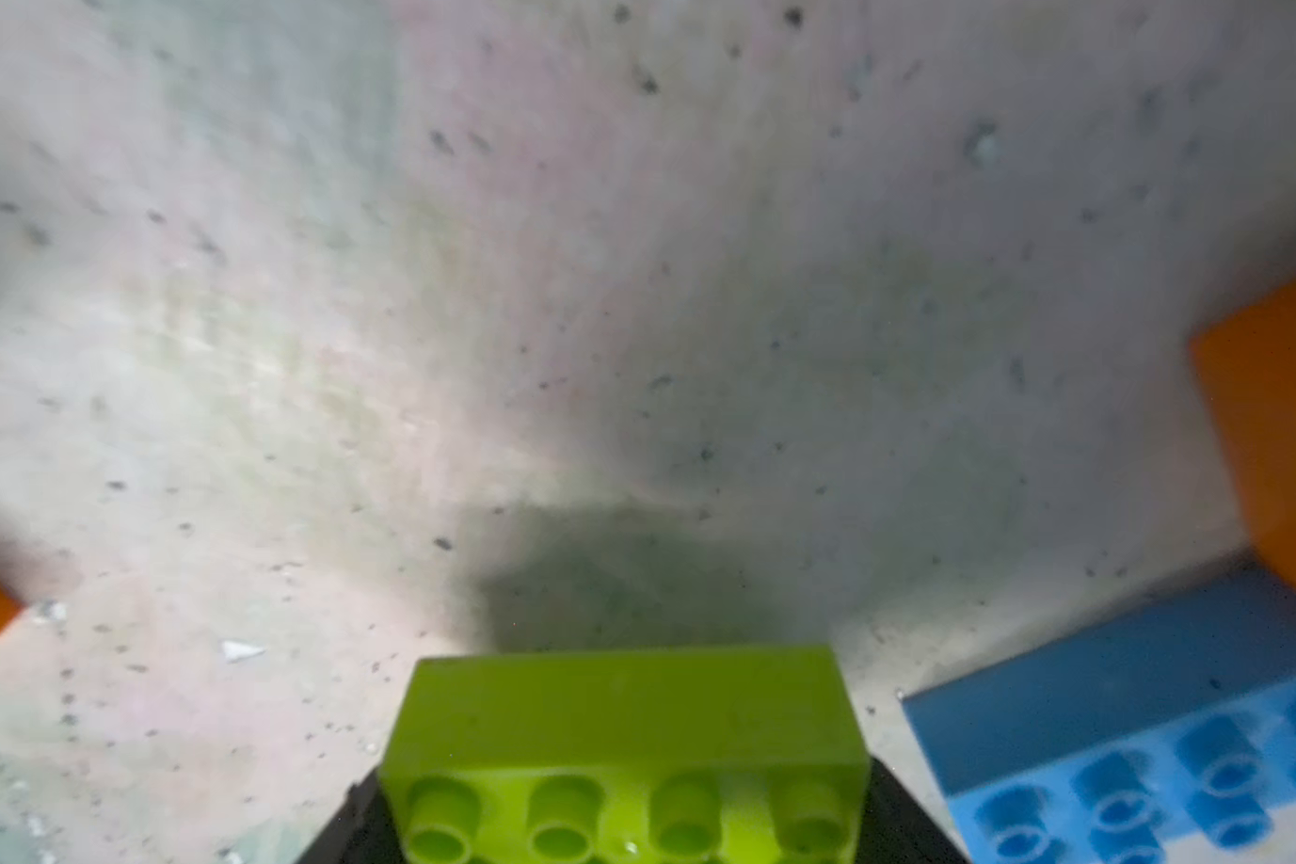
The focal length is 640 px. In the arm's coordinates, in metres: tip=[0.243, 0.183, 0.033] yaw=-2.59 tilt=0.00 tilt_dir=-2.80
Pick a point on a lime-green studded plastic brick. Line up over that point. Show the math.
Lime-green studded plastic brick: at (627, 711)
Where the gripper would land: (613, 784)
Error right in the picture ≈ 0.001 m
Error up in the picture ≈ 0.019 m
Picture right, in the arm's axes = (cos(yaw), sin(yaw)) = (cos(-2.59), sin(-2.59)) = (-0.852, -0.524)
Picture up, in the arm's axes = (-sin(yaw), cos(yaw)) = (0.524, -0.852)
Move = error right · picture right + error up · picture up = 0.001 · (-0.852, -0.524) + 0.019 · (0.524, -0.852) = (0.009, -0.017) m
New position = tip + move = (0.243, 0.183) + (0.009, -0.017) = (0.252, 0.166) m
Length of the move = √(0.009² + (-0.017)²) = 0.019 m
Lined up before moving (within 0.02 m)? 0.019 < 0.02, so yes
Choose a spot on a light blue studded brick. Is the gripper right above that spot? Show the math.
Light blue studded brick: at (1166, 719)
Where the gripper would land: (613, 784)
Error right in the picture ≈ 0.087 m
Error up in the picture ≈ 0.005 m
Picture right, in the arm's axes = (cos(yaw), sin(yaw)) = (cos(-2.59), sin(-2.59)) = (-0.852, -0.524)
Picture up, in the arm's axes = (-sin(yaw), cos(yaw)) = (0.524, -0.852)
Move = error right · picture right + error up · picture up = 0.087 · (-0.852, -0.524) + 0.005 · (0.524, -0.852) = (-0.072, -0.050) m
New position = tip + move = (0.243, 0.183) + (-0.072, -0.050) = (0.171, 0.133) m
Length of the move = √((-0.072)² + (-0.050)²) = 0.088 m
Lined up (within 0.02 m)? 0.088 ≥ 0.02, so no
